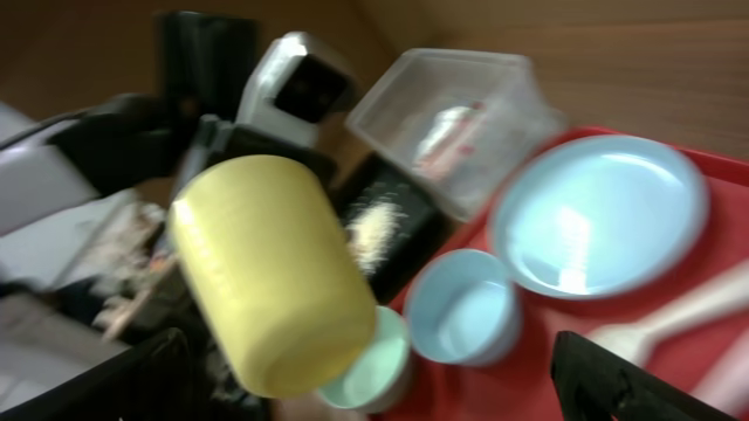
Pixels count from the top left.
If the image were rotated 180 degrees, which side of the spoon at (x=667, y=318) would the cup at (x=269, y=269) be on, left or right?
right
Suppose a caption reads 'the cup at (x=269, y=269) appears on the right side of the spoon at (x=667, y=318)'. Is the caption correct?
no
